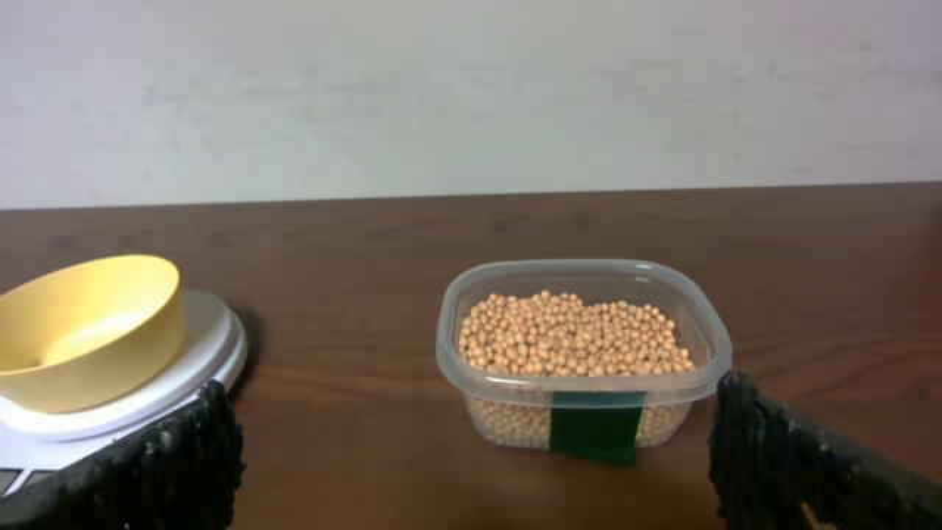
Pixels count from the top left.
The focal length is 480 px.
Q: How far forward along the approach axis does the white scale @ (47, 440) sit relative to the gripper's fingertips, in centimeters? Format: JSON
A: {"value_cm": 13.2}
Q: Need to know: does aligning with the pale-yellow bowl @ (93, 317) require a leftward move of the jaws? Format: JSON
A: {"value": true}
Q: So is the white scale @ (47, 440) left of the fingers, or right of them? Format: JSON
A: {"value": "left"}
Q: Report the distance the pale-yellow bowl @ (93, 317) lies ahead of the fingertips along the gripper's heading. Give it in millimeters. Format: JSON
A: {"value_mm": 215}
